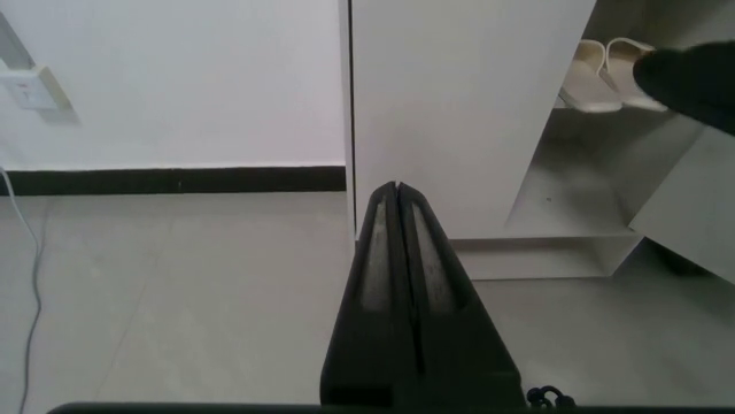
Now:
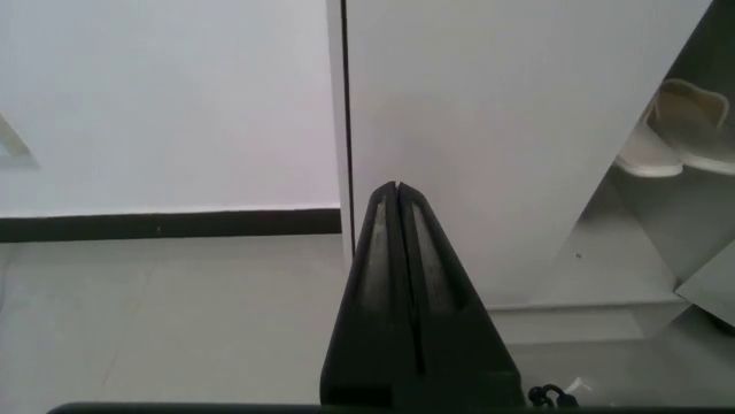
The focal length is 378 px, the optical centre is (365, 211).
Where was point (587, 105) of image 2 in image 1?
[534, 38]
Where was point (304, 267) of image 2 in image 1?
[310, 217]
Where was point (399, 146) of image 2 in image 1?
[392, 71]
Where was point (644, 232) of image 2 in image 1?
[606, 181]
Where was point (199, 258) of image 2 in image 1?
[216, 209]
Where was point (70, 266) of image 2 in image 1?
[101, 215]
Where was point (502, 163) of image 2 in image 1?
[473, 89]
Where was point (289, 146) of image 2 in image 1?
[299, 105]
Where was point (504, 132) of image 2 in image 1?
[473, 61]
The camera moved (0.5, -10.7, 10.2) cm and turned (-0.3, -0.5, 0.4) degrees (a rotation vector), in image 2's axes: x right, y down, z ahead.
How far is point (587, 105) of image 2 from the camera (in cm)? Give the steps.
Match in image 1: (534, 38)
Lens distortion: small
With the camera's turn undone = (534, 38) rotated by (0.3, 0.5, -0.4) degrees = (537, 34)
Parallax in y = 34 - 105 = -71 px
Pixels from centre = 34 - 211 = -177 px
Depth = (focal length * move down - pixels from centre * move ahead) / parallax = (378 * (-10.7) - (-177) * 10.2) / (-71) = (-4044.6 - (-1805.4)) / (-71) = -2239.2 / (-71) = 31.5 cm
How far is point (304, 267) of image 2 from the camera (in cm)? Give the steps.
Match in image 1: (310, 217)
Lens distortion: small
With the camera's turn undone = (310, 217) rotated by (0.3, 0.5, -0.4) degrees = (313, 215)
Parallax in y = 215 - 267 = -52 px
Pixels from centre = 215 - 211 = 4 px
Depth = (focal length * move down - pixels from centre * move ahead) / parallax = (378 * (-10.7) - 4 * 10.2) / (-52) = (-4044.6 - 40.8) / (-52) = -4085.4 / (-52) = 78.6 cm
